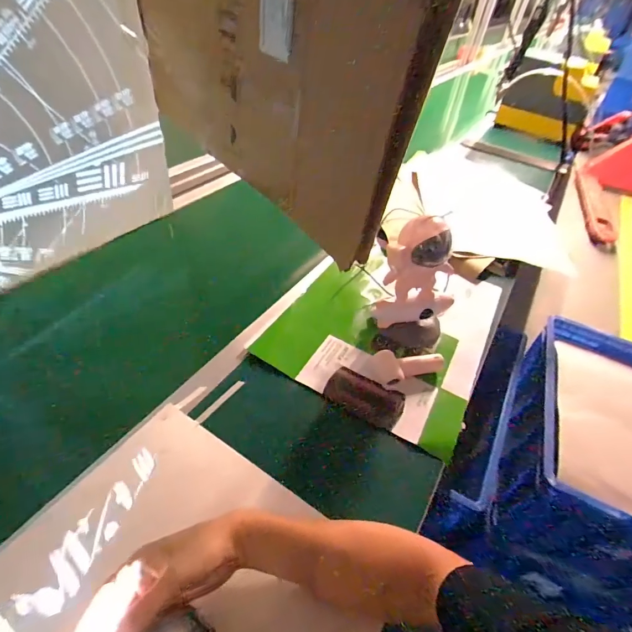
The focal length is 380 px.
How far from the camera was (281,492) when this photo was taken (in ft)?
1.627

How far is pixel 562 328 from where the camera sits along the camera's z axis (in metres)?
1.662

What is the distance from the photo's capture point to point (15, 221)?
0.677 meters

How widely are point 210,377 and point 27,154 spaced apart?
19.66 inches

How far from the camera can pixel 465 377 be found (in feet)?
3.061

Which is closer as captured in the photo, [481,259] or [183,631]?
[183,631]

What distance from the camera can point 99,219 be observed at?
3.101 ft

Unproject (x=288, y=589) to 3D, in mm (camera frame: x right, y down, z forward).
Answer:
(-30, 303, 415)

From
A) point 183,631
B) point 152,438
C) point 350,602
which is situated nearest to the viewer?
point 183,631

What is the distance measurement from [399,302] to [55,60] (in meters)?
0.732

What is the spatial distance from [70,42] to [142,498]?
752mm

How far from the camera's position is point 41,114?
0.638 meters

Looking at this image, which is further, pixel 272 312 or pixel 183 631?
pixel 272 312

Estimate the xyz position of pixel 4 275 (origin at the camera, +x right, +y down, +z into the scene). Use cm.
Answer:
(-58.5, -7.5, 70.4)

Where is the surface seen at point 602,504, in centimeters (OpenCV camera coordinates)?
(60.5, 39.9, 79.1)

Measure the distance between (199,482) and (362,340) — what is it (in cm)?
41.5

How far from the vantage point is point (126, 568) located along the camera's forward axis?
0.355 meters

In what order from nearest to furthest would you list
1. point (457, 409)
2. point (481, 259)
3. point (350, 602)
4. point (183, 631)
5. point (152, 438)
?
1. point (183, 631)
2. point (350, 602)
3. point (152, 438)
4. point (457, 409)
5. point (481, 259)

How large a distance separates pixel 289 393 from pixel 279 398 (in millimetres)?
19

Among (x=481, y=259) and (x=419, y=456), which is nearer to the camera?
(x=419, y=456)

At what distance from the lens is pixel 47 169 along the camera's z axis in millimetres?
683

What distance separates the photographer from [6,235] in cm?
67.8

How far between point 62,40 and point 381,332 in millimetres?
762
